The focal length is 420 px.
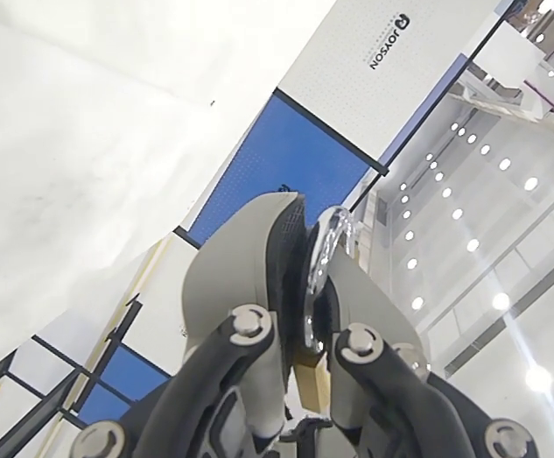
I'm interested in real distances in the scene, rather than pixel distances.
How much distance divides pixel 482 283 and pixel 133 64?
9.098m

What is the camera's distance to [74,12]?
18.5 centimetres

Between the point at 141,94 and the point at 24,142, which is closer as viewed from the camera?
the point at 24,142

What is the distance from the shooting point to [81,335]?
3907mm

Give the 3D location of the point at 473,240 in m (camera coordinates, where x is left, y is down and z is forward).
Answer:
(-4.358, 0.247, 8.907)

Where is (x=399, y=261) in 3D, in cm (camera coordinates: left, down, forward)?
(-325.3, 85.7, 1088.2)

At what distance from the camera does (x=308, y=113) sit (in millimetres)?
3307

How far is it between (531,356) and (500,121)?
5.819 metres

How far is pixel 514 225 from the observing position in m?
8.047

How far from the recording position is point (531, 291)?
7.218m

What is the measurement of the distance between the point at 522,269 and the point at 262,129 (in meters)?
6.431

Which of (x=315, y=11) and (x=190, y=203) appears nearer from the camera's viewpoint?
(x=315, y=11)

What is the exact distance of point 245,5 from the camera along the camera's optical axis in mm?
332

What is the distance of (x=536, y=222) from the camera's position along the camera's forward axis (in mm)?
7576

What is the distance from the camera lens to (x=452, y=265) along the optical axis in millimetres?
9146

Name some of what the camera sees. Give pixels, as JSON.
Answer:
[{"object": "lock", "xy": [313, 385]}]

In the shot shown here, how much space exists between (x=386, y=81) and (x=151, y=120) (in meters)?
3.011

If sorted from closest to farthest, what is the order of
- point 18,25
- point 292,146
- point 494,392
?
point 18,25 → point 292,146 → point 494,392
